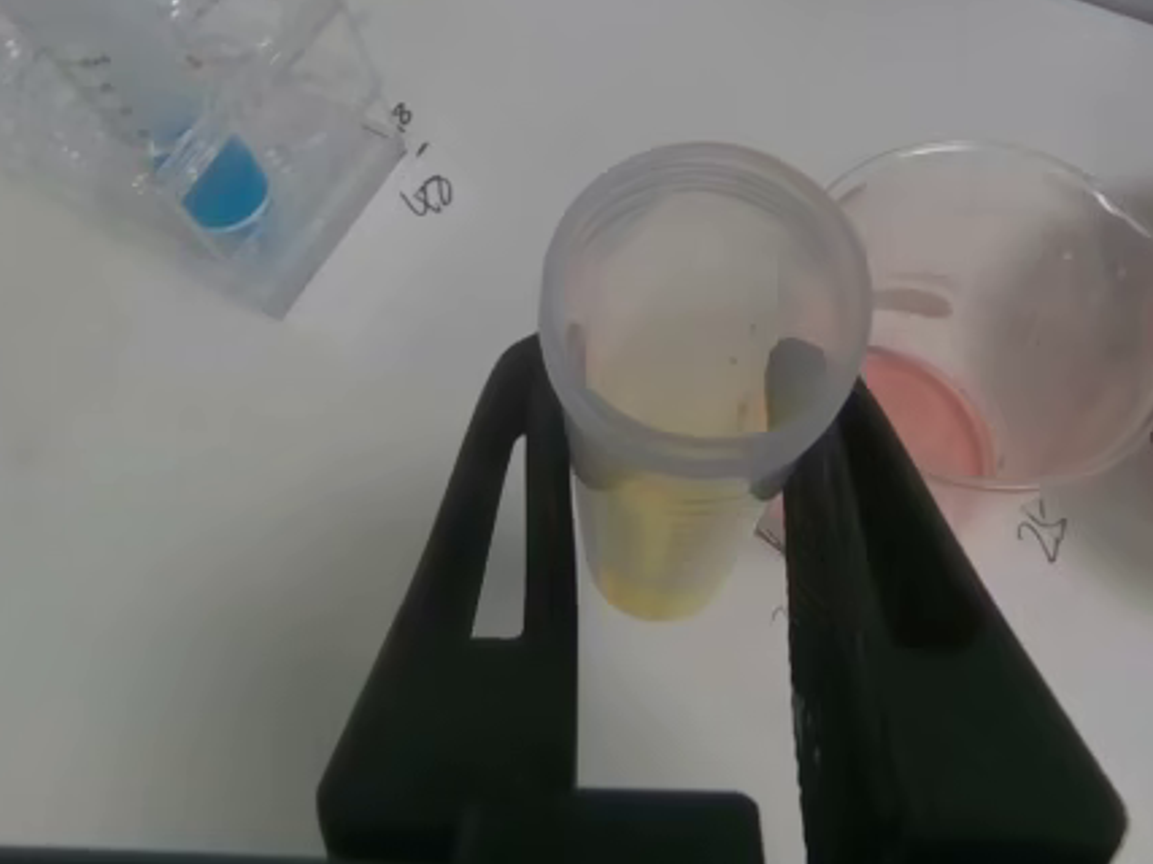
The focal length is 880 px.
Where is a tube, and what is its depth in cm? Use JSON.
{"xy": [228, 184], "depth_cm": 27.6}
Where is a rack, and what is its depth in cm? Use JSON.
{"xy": [41, 36], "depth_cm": 21.6}
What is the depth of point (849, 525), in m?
0.092
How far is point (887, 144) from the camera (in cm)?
32.1
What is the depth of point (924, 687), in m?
0.074
